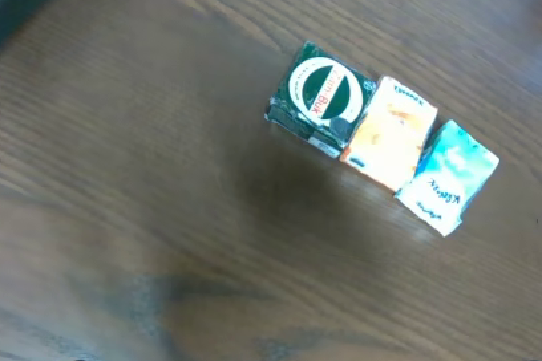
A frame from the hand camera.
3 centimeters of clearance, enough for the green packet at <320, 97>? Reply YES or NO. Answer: NO
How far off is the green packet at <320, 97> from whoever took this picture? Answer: Its depth is about 30.6 centimeters.
